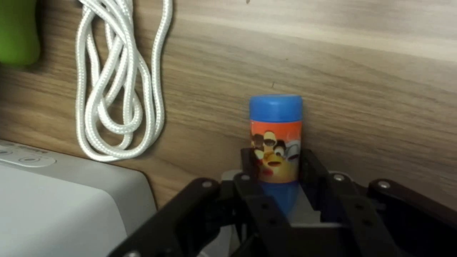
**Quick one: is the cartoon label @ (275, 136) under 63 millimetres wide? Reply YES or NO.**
YES

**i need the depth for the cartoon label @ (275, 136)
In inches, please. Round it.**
6

